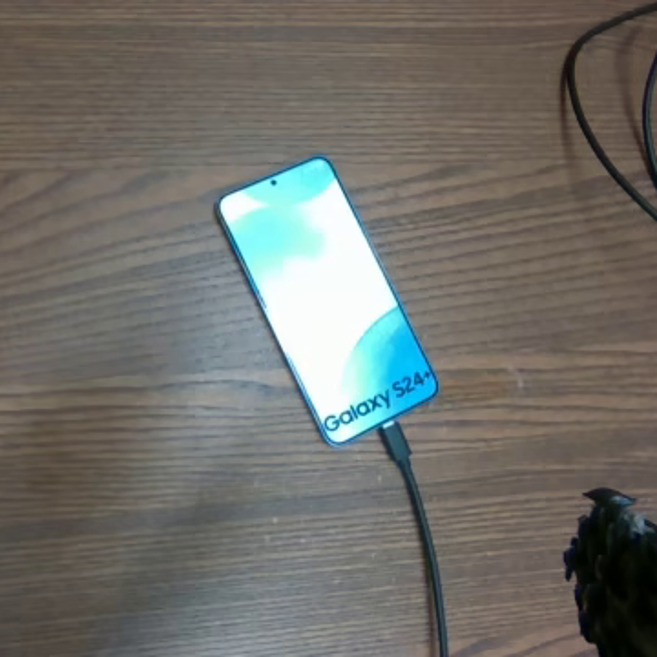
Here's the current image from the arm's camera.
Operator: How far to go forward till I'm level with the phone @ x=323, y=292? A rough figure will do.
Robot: approximately 25 cm
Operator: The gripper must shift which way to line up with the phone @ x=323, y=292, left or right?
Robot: right
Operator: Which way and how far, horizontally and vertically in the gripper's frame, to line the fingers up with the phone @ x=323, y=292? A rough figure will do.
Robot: 4 cm right, 6 cm down
